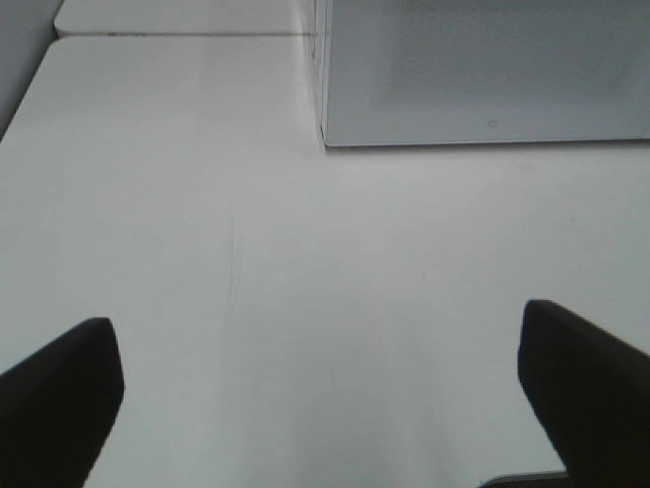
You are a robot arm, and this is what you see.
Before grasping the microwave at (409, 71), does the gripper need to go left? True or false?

False

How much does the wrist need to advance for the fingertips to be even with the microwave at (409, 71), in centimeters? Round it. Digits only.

40

